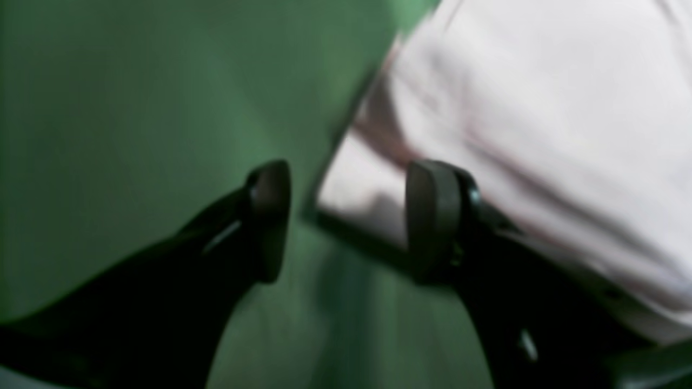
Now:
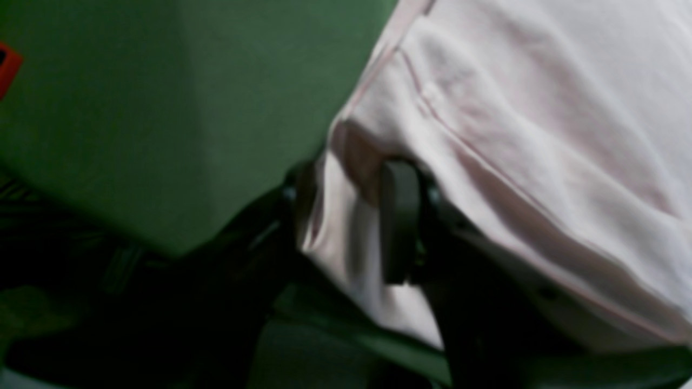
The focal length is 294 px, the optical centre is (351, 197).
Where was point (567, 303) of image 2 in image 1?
on the gripper
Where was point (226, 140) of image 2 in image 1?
out of view
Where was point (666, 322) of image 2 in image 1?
out of view
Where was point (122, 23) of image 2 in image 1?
out of view
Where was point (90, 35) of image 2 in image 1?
out of view
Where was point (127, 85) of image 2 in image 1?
out of view
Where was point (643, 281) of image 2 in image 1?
out of view
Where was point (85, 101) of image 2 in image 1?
out of view
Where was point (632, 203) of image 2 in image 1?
out of view
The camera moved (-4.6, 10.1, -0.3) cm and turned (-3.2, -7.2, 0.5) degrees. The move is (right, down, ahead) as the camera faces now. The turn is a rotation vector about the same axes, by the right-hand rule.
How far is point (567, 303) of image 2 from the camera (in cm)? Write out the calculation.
In image 1: it moves with the camera, so can't triangulate
Estimated depth ~ 5.5 cm
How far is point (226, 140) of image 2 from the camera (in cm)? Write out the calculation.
In image 1: out of view, so can't triangulate
Estimated depth ~ 13.0 cm
